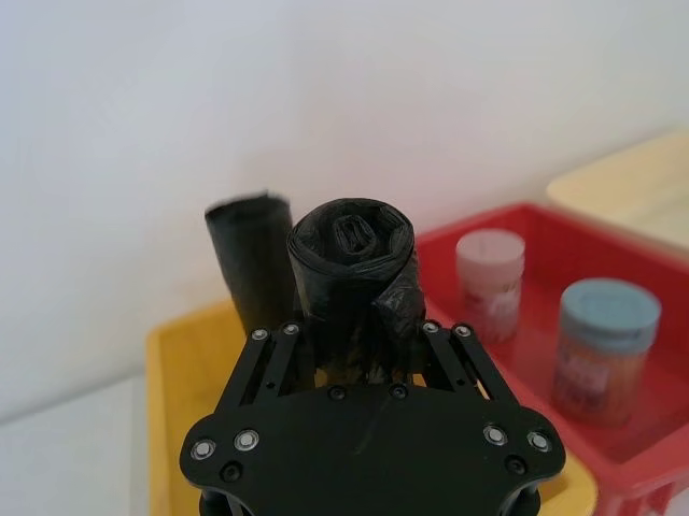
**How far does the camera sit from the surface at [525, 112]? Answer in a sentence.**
The distance from the camera to the surface at [525, 112] is 0.444 m.

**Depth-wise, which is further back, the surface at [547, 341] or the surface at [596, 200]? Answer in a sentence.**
Given the surface at [547, 341] and the surface at [596, 200], the farther one from the lens is the surface at [596, 200].

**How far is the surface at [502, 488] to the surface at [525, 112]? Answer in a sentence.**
The surface at [502, 488] and the surface at [525, 112] sit about 0.438 m from each other.

